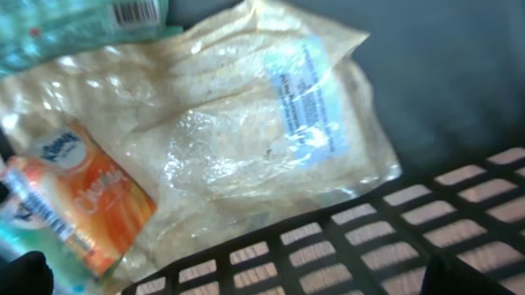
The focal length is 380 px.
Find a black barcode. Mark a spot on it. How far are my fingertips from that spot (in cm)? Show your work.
Where the fingertips would meet: at (209, 275), depth: about 9.5 cm
Black barcode: at (136, 14), depth: about 21.5 cm
Forward = object depth - fingertip depth = 21.5 - 9.5 = 12.0 cm
Right of the fingertips: about -4.3 cm
Down from the fingertips: about -10.8 cm
Total distance = sqrt(forward^2 + right^2 + down^2) = sqrt(12.0^2 + (-4.3)^2 + (-10.8)^2) = 16.7 cm
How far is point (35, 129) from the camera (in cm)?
22.8
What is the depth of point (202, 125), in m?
0.23
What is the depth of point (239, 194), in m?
0.25
